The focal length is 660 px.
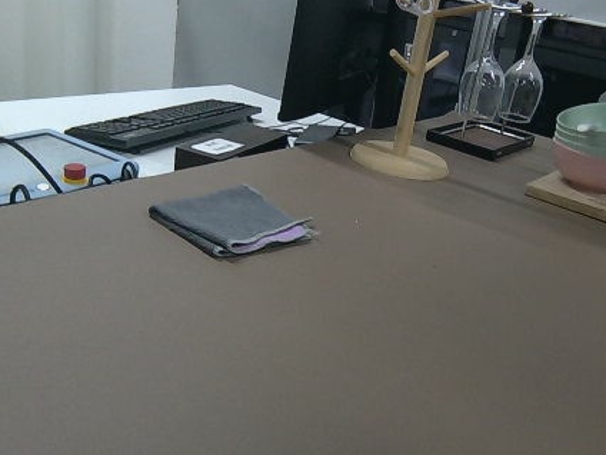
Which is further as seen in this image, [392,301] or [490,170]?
[490,170]

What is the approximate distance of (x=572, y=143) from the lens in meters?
0.911

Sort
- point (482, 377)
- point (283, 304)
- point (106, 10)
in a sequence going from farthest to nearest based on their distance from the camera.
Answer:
1. point (106, 10)
2. point (283, 304)
3. point (482, 377)

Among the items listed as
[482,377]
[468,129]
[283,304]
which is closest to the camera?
[482,377]

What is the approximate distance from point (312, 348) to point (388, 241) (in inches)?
9.30

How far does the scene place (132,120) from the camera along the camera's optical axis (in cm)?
129.0

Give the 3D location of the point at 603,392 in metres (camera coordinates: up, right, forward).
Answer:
(-0.125, 0.228, 0.488)

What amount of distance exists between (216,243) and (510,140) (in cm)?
77.2

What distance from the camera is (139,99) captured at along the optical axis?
5.051 ft

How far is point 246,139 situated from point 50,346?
700 millimetres

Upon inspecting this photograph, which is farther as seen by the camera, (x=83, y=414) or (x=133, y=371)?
(x=133, y=371)

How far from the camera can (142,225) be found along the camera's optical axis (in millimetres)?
663

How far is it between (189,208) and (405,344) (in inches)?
10.96

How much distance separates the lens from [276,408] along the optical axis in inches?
16.86

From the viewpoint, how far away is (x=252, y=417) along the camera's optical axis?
419mm

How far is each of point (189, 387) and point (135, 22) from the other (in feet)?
7.323

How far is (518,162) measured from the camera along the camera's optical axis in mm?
1096

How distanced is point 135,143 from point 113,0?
1.518 m

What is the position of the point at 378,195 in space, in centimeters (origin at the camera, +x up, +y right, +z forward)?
(4.1, 9.5, 84.0)

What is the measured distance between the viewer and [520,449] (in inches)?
16.42

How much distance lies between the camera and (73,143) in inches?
42.56

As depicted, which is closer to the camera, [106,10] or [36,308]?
[36,308]

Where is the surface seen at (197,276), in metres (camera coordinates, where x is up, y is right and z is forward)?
(-0.042, -0.089, 0.581)
